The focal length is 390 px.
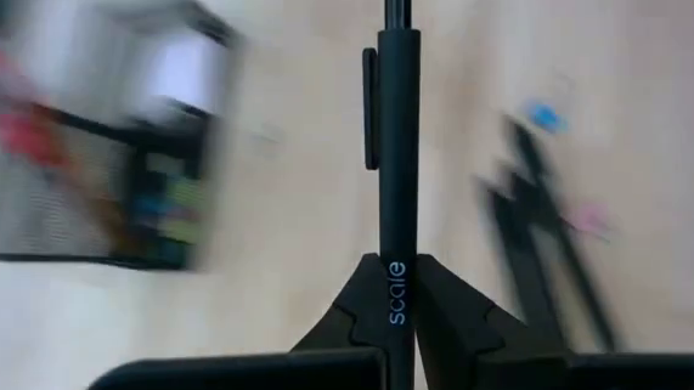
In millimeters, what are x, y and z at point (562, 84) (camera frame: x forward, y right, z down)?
(222, 124, -64)

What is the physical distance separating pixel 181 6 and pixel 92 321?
0.264 metres

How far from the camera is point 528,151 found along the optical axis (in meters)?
0.222

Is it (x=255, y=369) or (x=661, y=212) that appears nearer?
(x=255, y=369)

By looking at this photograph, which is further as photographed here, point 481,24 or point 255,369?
point 481,24

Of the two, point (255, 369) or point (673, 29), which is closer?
point (255, 369)

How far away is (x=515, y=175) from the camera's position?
0.729 feet

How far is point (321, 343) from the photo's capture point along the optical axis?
2.40 inches

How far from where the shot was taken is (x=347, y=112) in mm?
274

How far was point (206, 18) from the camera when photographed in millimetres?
322

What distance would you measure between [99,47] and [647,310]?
19.39 inches

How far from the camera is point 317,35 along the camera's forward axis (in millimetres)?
297

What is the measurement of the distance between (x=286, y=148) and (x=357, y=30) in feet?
0.325

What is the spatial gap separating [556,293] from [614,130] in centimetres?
9.4

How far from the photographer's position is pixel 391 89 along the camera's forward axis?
3.52 inches

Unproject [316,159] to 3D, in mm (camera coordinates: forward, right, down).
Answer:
(277, -21, -24)

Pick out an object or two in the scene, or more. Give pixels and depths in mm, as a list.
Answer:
- black pen (394, 124): 91 mm

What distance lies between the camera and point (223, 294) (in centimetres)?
28.6
